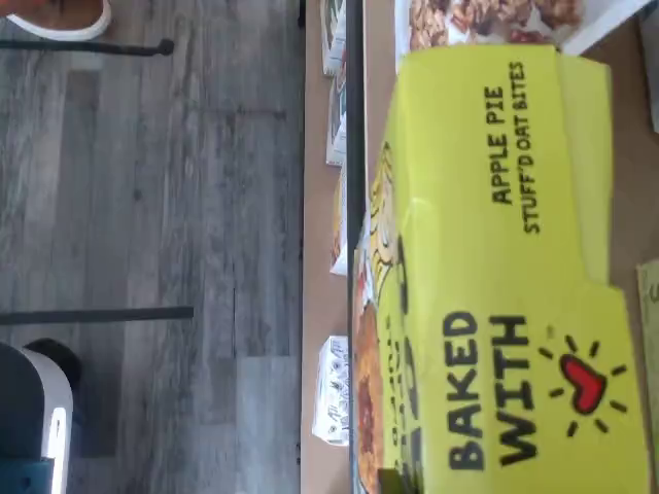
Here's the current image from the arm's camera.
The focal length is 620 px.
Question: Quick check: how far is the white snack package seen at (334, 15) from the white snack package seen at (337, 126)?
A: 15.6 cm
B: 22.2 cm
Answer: A

